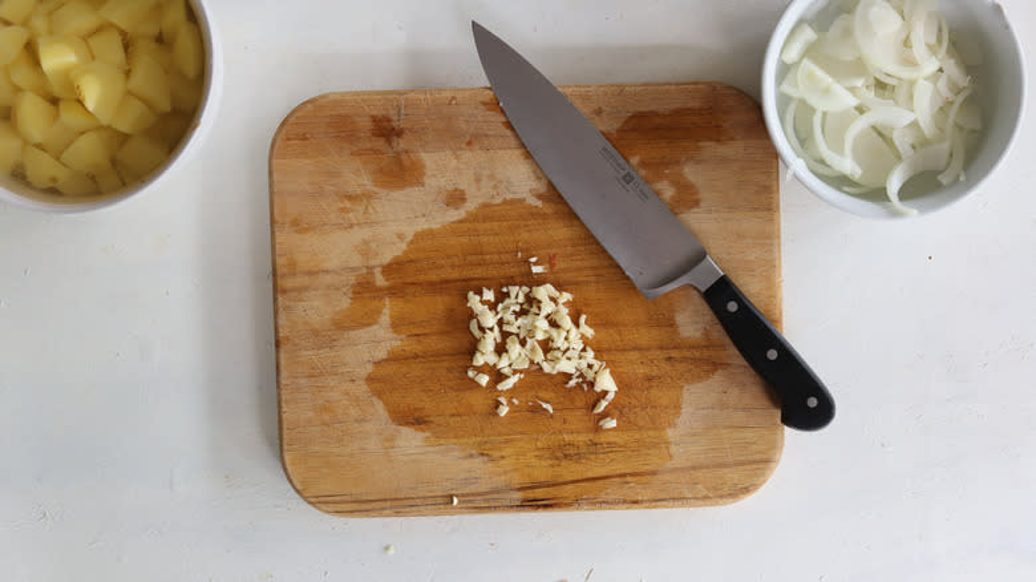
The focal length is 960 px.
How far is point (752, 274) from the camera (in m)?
0.61
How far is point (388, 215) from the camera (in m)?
0.61
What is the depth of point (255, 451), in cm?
64.2
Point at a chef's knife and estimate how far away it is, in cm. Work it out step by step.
Position in the image: (643, 225)
Opposite edges: (472, 25), (826, 424)
Size in the image = sqrt((826 - 472)^2 + (424 - 25)^2) = 533 px
Actual size ≈ 33.4 cm
Distance = focal length * actual size / size in the image = 960 * 33.4 / 533 = 60.2 cm
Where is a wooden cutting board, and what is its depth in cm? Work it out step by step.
Position in the image: (481, 227)
Opposite edges: (278, 295), (780, 319)
Size in the image = sqrt((780 - 278)^2 + (319 - 295)^2) = 503 px
Actual size ≈ 32.2 cm
Distance = focal length * actual size / size in the image = 960 * 32.2 / 503 = 61.5 cm
